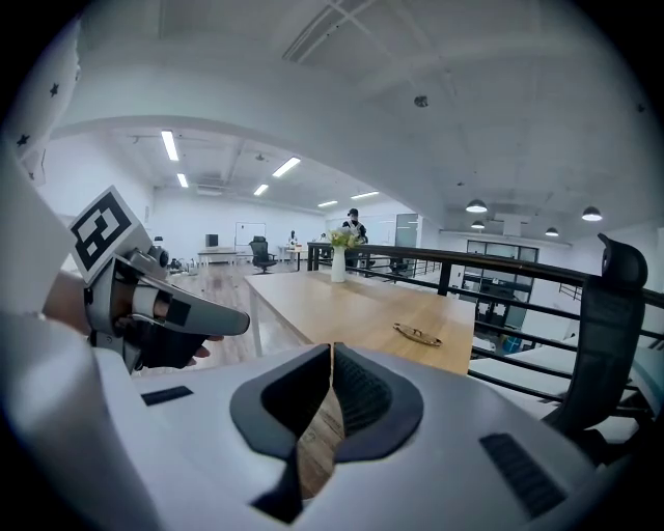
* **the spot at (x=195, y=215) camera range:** 177.3 inches.
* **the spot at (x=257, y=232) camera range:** 223.5 inches.
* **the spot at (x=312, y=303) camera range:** 25.2 inches.
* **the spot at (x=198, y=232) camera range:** 181.6 inches.
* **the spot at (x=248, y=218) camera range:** 217.3 inches.
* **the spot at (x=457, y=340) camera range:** 14.4 inches.
